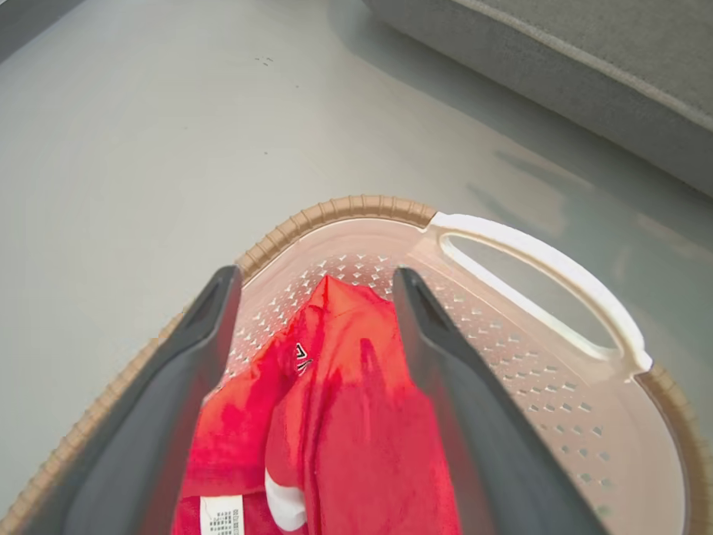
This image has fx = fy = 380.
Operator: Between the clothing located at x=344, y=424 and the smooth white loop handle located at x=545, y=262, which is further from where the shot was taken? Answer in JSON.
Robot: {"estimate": "clothing"}
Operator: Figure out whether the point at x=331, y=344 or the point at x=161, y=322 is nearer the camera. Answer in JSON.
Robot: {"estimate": "point at x=331, y=344"}
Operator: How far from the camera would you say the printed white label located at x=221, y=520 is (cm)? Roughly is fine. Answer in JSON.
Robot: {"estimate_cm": 22}
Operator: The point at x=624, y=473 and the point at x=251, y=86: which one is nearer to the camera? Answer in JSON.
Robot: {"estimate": "point at x=624, y=473"}
